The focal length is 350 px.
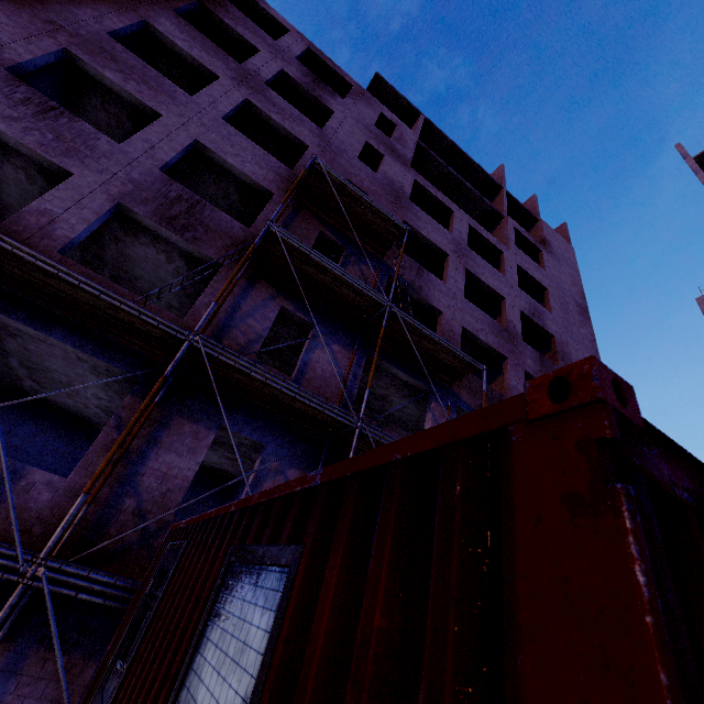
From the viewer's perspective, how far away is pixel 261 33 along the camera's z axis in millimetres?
16625

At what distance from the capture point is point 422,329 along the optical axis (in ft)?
35.3

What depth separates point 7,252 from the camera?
621 centimetres

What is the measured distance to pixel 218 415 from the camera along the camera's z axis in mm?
8172

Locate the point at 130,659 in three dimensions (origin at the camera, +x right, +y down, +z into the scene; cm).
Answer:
(-186, 257, 295)

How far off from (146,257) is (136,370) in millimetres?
5315

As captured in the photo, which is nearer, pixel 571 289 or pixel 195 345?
pixel 195 345

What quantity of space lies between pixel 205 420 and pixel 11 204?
9.83 meters

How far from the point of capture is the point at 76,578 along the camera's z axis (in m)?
4.69

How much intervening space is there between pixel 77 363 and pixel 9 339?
1.71 meters

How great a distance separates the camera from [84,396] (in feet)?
35.7

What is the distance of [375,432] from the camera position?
8.19m

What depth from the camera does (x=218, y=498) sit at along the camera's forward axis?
48.0 feet

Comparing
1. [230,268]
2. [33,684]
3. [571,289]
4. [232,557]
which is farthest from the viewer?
[571,289]

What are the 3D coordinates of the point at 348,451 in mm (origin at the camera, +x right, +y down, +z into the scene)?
(-105, 2711, 9586)

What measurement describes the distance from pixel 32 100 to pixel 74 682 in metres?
12.7

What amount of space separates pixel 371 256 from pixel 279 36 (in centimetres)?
1503

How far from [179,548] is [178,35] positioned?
1766 centimetres

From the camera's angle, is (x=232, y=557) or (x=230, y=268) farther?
(x=230, y=268)

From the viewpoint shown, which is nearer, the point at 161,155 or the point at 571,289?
the point at 161,155

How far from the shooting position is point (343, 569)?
1.11 m

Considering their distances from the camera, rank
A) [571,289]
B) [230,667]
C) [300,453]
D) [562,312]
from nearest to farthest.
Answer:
[230,667] < [300,453] < [562,312] < [571,289]

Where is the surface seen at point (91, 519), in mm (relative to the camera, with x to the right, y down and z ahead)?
(-4625, 2982, 6258)
